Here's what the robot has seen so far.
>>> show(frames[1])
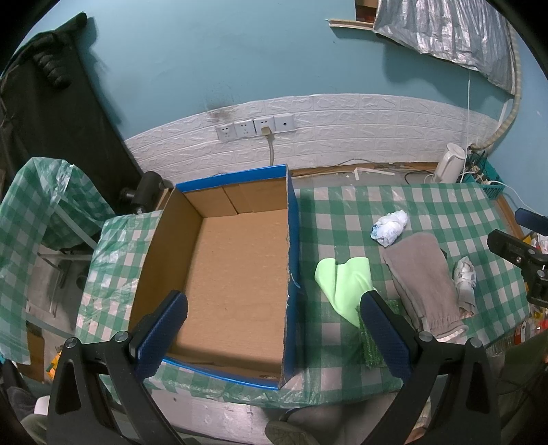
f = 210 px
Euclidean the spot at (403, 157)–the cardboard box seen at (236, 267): 1027 mm
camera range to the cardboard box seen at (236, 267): 373 mm
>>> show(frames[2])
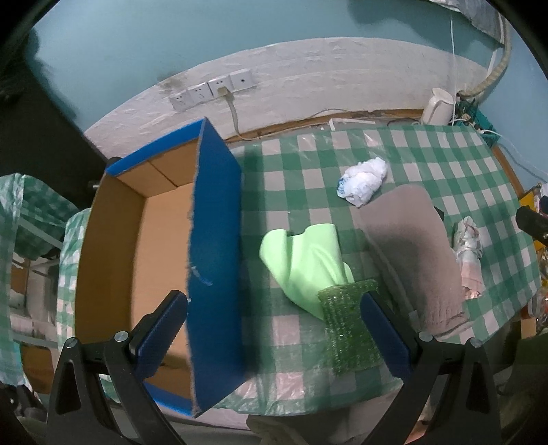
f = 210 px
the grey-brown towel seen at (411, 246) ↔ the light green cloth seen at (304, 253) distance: 127 mm
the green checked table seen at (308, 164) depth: 316 mm
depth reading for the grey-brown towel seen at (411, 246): 201 mm
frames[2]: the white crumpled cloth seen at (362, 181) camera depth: 250 mm
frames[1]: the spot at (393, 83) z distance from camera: 593 mm
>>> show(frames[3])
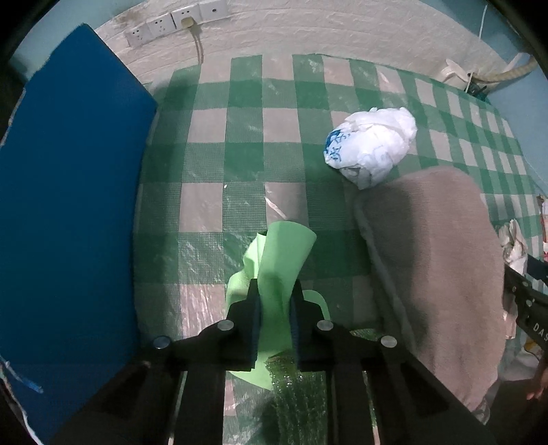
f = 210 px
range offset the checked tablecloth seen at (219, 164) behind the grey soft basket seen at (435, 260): 43 mm
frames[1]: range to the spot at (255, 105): 733 mm
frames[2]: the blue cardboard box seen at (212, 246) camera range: 192 mm
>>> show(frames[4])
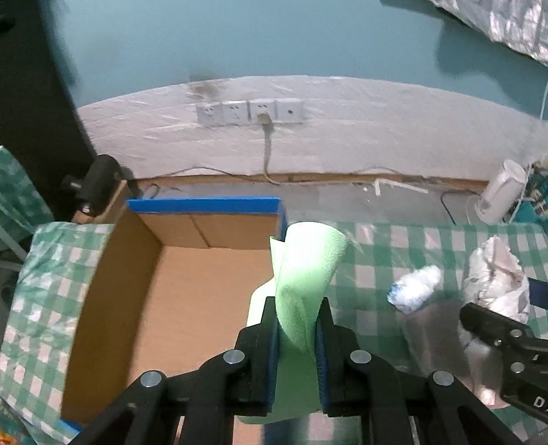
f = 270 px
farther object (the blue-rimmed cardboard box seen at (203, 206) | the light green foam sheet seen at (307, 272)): the blue-rimmed cardboard box
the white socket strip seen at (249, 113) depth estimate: 810 mm
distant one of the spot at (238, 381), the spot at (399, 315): the spot at (399, 315)
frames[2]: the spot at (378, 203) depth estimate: 256 mm
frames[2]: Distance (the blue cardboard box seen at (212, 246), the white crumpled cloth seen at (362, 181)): 199 mm
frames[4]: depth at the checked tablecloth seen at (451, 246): 381 mm
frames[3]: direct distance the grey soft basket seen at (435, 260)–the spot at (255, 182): 132 mm
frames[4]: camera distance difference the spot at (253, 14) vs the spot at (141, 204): 219 mm
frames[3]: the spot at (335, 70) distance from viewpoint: 154 mm
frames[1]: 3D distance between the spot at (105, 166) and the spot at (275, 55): 848 mm
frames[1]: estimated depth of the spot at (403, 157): 905 mm
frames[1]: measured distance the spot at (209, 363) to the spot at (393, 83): 1045 mm
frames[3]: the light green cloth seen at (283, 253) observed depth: 112 mm
